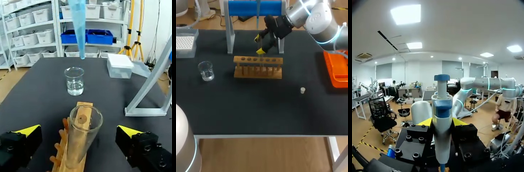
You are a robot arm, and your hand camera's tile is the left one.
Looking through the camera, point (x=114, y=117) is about 0.301 m away.
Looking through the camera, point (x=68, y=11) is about 1.357 m away.
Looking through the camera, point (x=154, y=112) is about 0.292 m away.
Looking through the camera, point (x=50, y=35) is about 1.624 m away.
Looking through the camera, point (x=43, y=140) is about 0.238 m away.
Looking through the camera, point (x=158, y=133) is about 0.242 m away.
